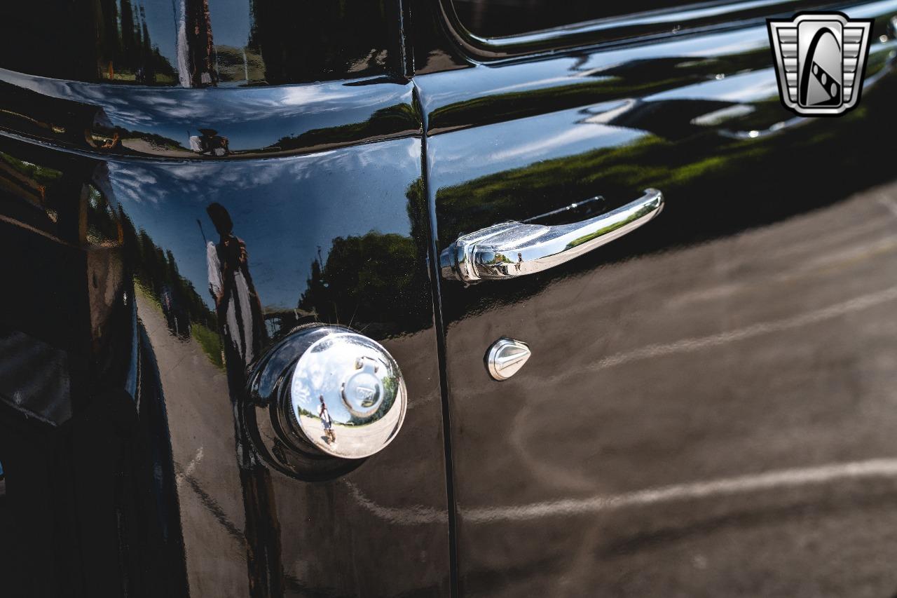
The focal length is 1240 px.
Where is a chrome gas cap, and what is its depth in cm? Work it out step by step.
Location: (347, 395)
Endpoints: (331, 329), (362, 456)
Size in pixels = √((362 − 331)² + (456 − 329)²) = 131 px
Physical size ≈ 7.1 cm
Distance = focal length × physical size / size in pixels = 1240 × 7.1 / 131 = 67.2 cm
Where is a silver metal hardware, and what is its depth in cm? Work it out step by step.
Location: (540, 242)
Endpoints: (441, 268), (662, 208)
Size in pixels = √((662 − 441)² + (268 − 208)²) = 229 px
Physical size ≈ 13.8 cm
Distance = focal length × physical size / size in pixels = 1240 × 13.8 / 229 = 74.7 cm
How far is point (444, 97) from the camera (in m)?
0.746
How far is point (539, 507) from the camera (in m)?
0.817
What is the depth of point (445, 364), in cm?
74.1
